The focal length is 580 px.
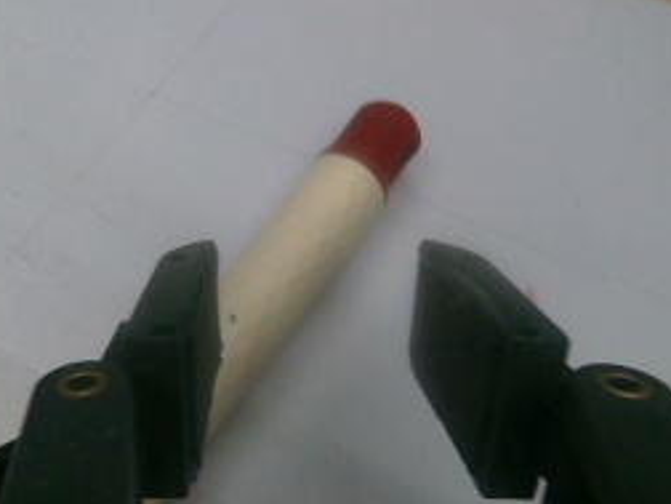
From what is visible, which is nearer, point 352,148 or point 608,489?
point 608,489

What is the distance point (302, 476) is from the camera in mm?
134

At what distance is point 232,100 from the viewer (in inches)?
7.76

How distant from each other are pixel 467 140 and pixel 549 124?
32 millimetres

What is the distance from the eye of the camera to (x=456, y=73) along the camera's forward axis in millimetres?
219

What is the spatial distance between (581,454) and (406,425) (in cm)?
8.3

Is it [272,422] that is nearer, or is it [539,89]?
[272,422]

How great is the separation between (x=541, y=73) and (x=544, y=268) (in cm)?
8.7

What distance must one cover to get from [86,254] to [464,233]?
0.363 ft

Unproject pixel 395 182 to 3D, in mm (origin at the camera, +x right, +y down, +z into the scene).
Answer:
(18, -22, 186)

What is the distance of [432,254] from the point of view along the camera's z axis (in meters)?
0.103

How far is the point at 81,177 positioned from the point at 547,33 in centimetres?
18.4

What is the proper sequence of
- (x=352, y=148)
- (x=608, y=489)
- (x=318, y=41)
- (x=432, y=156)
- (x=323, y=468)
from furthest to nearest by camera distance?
(x=318, y=41) → (x=432, y=156) → (x=352, y=148) → (x=323, y=468) → (x=608, y=489)

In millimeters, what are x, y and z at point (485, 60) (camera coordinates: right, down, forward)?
(55, -71, 224)

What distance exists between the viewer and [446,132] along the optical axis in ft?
0.660

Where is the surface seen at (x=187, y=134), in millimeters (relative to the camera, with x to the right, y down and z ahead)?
(-48, -38, 186)

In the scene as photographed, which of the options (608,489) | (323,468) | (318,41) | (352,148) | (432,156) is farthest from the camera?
(318,41)

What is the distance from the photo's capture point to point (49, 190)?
0.166 m

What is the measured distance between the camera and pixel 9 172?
0.168m

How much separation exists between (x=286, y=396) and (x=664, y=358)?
0.103 m

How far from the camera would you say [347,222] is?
15.2 cm

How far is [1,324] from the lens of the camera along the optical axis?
14.2 centimetres

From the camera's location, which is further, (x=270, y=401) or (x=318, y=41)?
(x=318, y=41)
